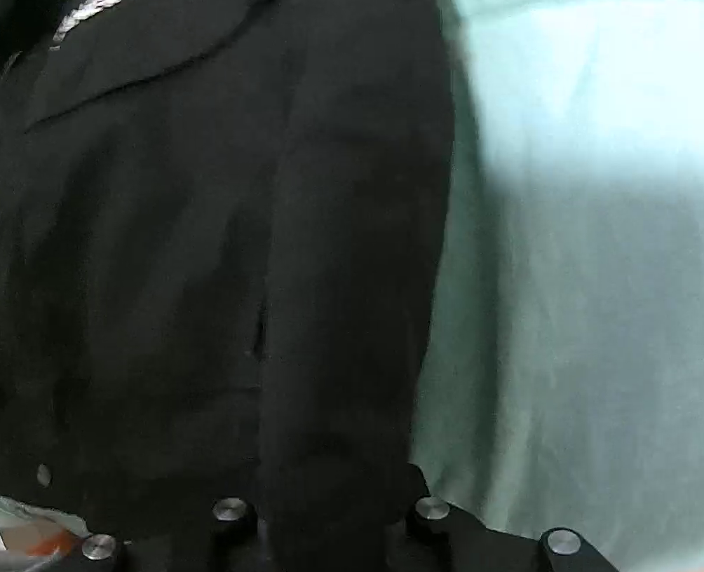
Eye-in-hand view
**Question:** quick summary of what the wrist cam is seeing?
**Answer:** A close-up of dark, nearly black fabric on the left and pale green cloth-like material on the right, with black gripper parts and silver screws along the bottom edge.

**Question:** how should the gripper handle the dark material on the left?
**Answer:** Pinch a fold gently, lift slowly

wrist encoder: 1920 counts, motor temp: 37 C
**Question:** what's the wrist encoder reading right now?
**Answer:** 1920 counts

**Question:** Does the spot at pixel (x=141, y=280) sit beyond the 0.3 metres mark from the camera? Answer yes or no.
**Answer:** no

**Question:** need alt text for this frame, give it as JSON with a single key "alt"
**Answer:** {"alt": "Close view of dark fabric beside pale green material, with black gripper parts along the bottom edge"}

